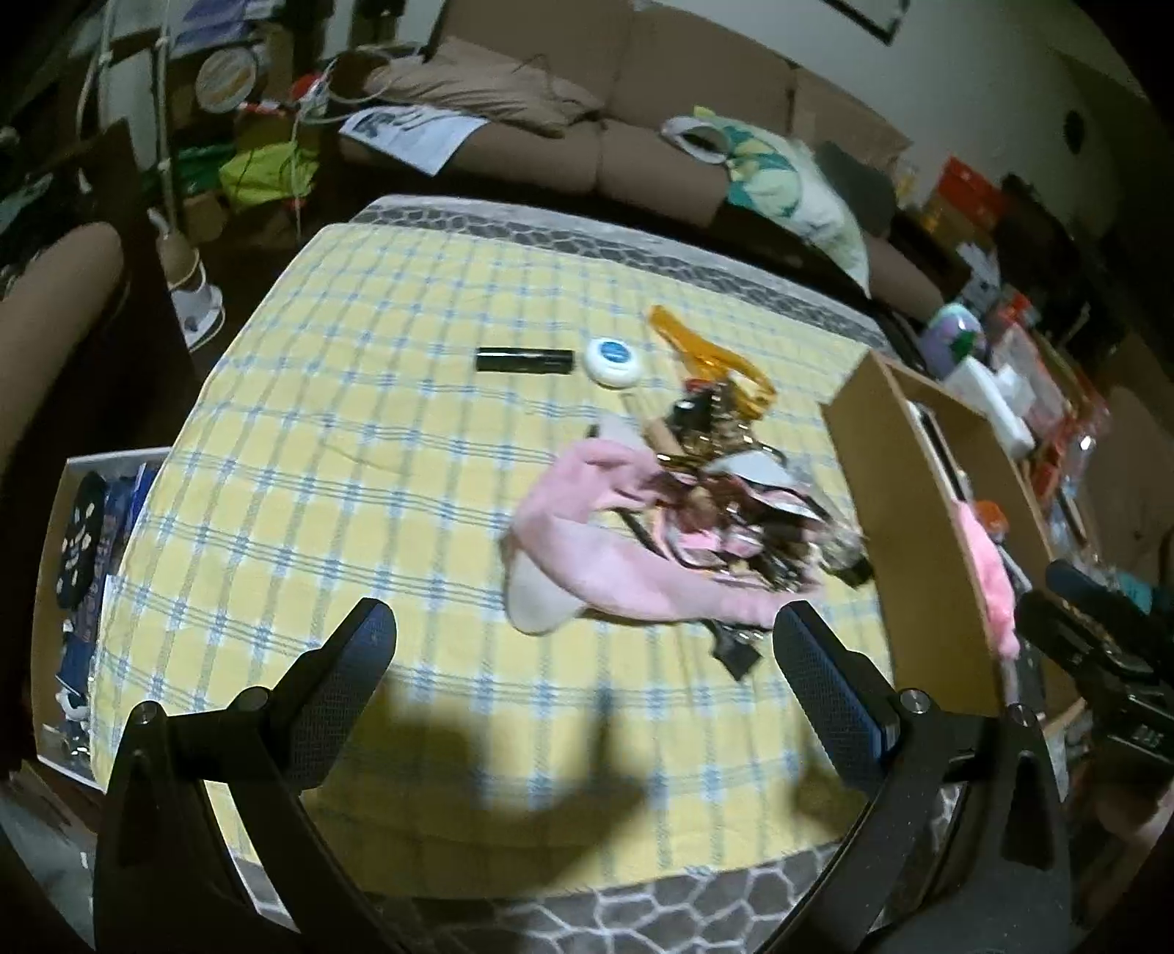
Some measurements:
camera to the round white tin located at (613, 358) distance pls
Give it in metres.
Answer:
0.338
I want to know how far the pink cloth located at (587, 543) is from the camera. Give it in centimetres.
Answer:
21.2
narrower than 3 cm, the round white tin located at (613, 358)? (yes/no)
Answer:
No.
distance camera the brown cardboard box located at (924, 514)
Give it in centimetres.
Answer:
26.0
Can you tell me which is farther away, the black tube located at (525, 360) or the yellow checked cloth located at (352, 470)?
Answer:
black tube
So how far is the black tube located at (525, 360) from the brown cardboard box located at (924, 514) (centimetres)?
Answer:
31.4
